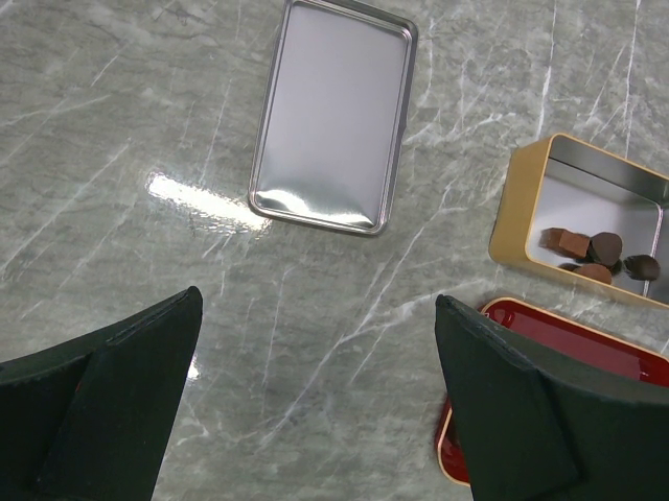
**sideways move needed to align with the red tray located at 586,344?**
10.2 in to the right

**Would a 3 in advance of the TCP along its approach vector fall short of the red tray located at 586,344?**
Yes

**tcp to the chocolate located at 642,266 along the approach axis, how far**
6.5 in

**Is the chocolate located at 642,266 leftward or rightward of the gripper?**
Right

